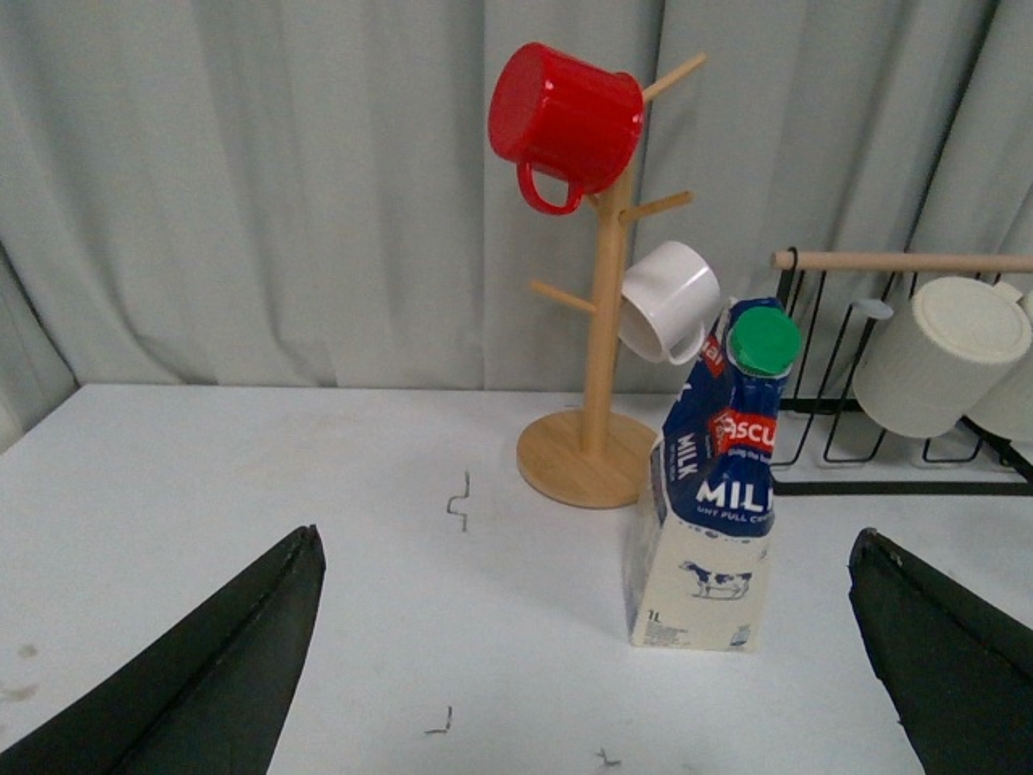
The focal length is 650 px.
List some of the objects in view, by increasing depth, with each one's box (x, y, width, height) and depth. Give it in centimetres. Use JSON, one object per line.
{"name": "milk carton", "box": [625, 299, 176, 352], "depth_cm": 32.4}
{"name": "red mug", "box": [489, 42, 155, 173], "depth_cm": 35.3}
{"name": "white mug", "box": [854, 276, 179, 162], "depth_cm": 41.7}
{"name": "white mug", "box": [618, 241, 103, 124], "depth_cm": 46.6}
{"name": "white mug", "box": [967, 294, 66, 148], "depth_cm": 47.1}
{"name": "wooden mug tree", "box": [516, 53, 189, 456], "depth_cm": 52.8}
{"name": "black wire dish rack", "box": [772, 249, 261, 247], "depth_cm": 54.5}

